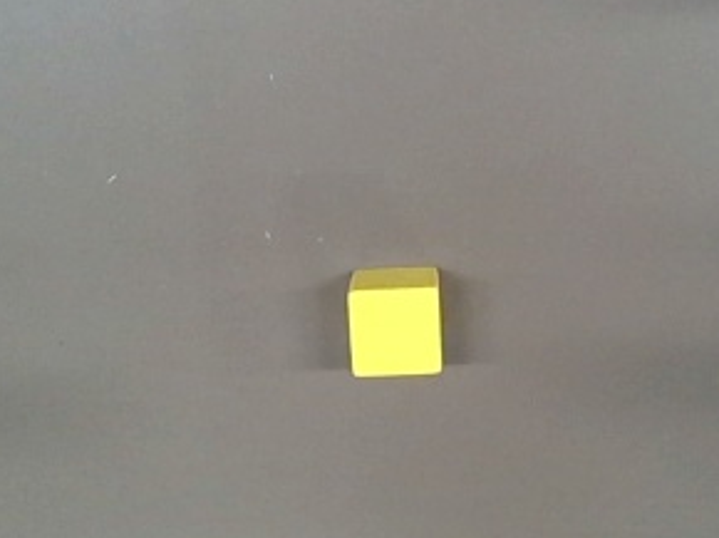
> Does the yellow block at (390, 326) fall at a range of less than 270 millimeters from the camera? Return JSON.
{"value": false}
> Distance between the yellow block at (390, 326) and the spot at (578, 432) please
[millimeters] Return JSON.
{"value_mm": 148}
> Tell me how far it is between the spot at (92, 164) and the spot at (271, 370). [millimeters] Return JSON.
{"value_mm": 161}
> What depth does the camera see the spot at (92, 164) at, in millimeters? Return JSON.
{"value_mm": 561}
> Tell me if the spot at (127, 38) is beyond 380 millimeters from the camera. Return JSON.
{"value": true}
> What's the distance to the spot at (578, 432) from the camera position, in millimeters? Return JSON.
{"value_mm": 582}
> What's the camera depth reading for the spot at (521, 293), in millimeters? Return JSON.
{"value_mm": 563}
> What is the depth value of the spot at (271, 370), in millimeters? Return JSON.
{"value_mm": 585}
